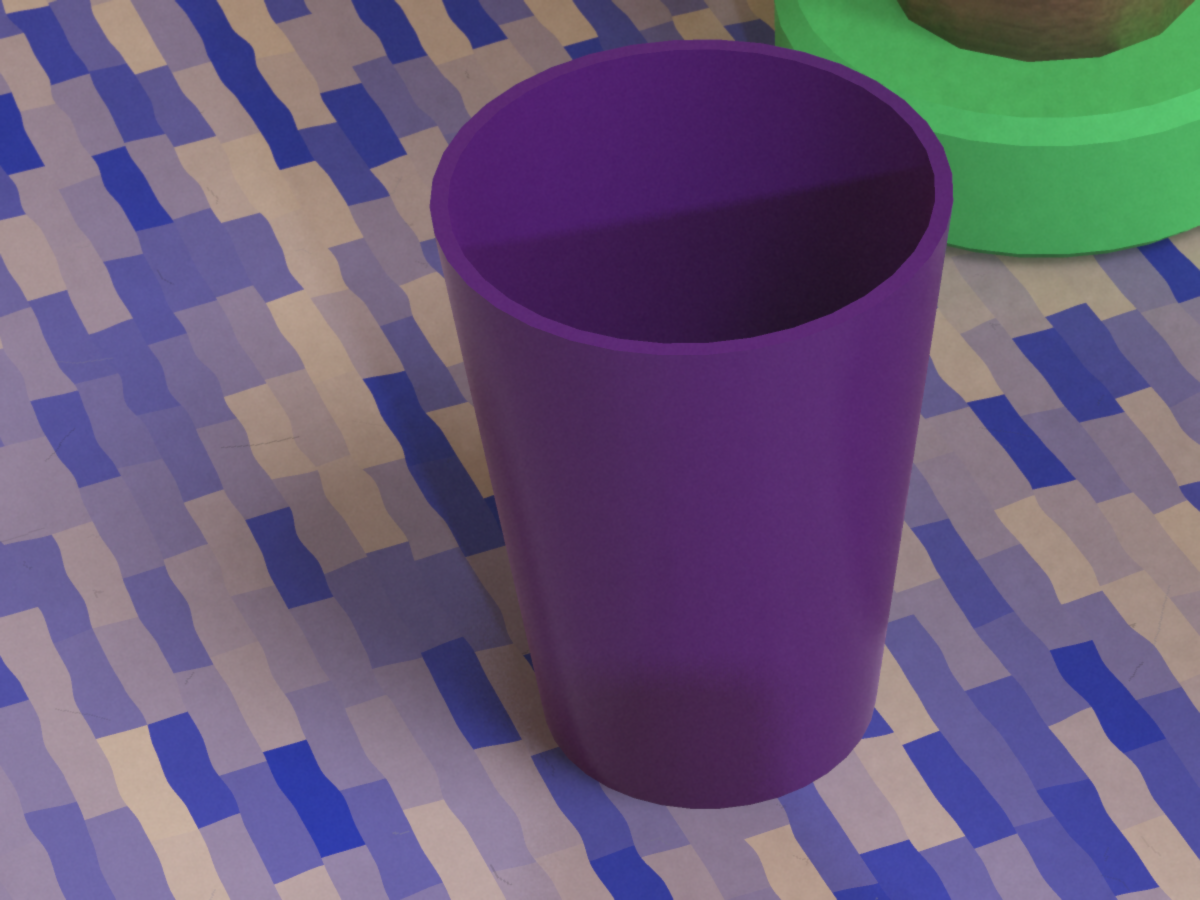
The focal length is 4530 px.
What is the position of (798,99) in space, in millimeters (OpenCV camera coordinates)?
(34, -60, 782)

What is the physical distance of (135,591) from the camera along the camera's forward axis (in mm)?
853

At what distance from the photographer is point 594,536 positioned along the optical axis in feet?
2.481

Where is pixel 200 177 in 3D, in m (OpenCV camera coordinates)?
(-0.084, -0.057, 0.952)

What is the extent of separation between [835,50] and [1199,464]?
0.118 metres

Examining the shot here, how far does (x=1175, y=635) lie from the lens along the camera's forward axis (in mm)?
831

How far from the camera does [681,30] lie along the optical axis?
3.232 ft

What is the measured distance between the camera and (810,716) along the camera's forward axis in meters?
0.792

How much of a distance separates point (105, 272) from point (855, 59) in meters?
0.159

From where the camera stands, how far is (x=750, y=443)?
0.735 meters

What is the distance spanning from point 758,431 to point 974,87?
0.192 metres

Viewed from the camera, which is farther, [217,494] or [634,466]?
[217,494]

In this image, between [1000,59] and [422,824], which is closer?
[422,824]

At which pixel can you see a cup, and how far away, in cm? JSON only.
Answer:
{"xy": [698, 462], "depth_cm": 73.7}

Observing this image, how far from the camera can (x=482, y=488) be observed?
87.1cm

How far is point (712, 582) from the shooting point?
758mm

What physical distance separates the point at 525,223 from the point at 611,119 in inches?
0.93

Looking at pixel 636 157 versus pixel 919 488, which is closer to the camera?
pixel 636 157
